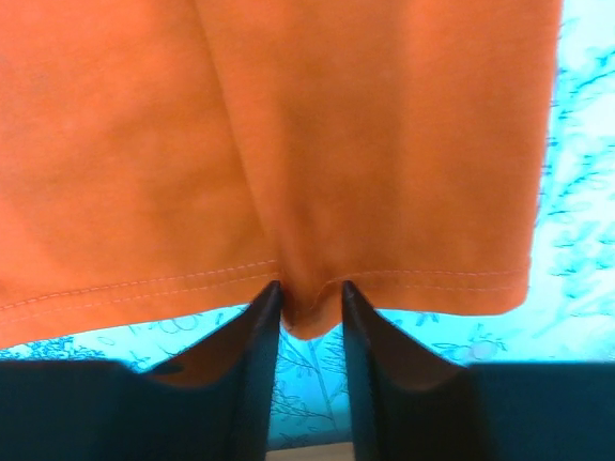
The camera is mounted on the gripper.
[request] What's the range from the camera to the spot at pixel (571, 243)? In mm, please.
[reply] 153 mm
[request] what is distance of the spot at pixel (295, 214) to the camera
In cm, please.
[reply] 13.7 cm
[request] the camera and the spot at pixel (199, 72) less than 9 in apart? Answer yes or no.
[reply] Yes
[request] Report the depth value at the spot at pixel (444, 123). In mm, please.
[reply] 121 mm
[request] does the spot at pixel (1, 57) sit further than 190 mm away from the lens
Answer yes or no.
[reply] No
